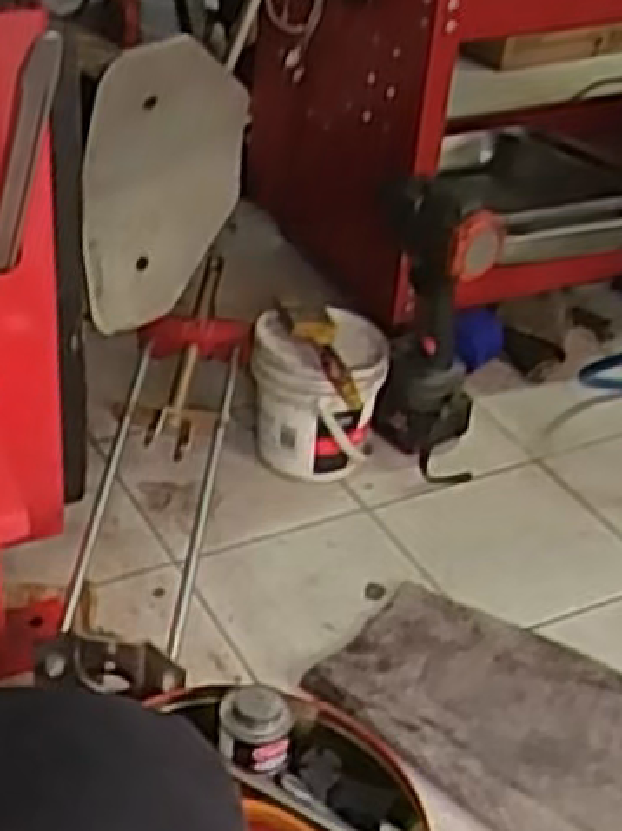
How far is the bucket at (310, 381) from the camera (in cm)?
121.3
